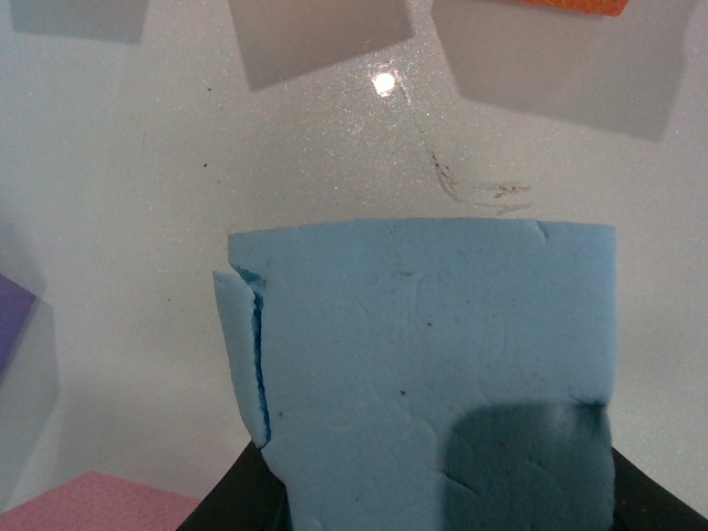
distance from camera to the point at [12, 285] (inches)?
~6.5 inches.

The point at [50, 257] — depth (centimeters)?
~17.4 centimeters.

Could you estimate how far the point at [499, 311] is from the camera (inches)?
~2.4 inches.

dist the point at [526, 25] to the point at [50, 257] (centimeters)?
~19.4 centimeters.

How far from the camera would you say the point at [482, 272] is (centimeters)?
~6.2 centimeters.

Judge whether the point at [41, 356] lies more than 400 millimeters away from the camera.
No.

